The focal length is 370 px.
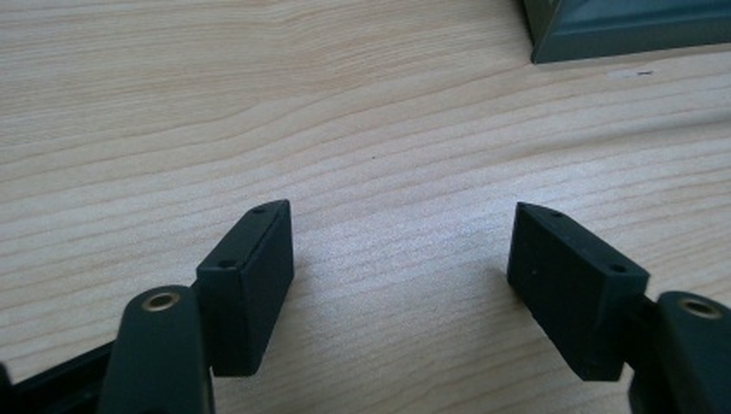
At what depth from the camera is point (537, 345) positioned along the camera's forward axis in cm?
9.9

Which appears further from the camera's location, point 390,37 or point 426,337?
point 390,37

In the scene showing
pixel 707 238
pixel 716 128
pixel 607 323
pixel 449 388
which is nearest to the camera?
pixel 607 323

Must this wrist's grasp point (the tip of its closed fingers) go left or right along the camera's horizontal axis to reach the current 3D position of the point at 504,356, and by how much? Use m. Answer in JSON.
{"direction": "right", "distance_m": 0.026}

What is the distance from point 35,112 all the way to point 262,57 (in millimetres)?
86

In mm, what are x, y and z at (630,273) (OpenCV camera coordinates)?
(45, 11, 62)

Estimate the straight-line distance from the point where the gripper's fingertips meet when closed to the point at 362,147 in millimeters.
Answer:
35

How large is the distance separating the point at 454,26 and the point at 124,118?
0.139m

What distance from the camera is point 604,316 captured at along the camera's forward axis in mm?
64

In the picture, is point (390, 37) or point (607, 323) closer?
point (607, 323)

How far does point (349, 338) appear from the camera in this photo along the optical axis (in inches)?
3.93

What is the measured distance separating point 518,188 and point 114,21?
0.183 metres

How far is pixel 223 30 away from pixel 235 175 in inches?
3.07

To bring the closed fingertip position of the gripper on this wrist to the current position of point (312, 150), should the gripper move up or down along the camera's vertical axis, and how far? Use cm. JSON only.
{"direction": "up", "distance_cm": 2.6}

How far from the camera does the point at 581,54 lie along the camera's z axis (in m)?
0.152

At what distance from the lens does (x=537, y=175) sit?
0.126 m

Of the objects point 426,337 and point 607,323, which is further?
point 426,337

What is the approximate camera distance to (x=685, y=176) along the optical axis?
12.6 cm

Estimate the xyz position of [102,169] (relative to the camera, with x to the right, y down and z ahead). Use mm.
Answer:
(-88, -12, 125)

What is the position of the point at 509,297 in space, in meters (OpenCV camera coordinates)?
(0.041, 0.026, 0.106)

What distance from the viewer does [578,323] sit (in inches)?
2.71

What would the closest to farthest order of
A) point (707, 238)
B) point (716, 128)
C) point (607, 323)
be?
1. point (607, 323)
2. point (707, 238)
3. point (716, 128)

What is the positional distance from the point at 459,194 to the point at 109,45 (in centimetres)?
15.6

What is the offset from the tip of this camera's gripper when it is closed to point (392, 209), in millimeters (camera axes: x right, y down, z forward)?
(-2, -6, 6)

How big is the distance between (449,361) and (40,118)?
163mm

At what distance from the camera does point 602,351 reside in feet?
0.219

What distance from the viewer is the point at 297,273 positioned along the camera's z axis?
10.9cm
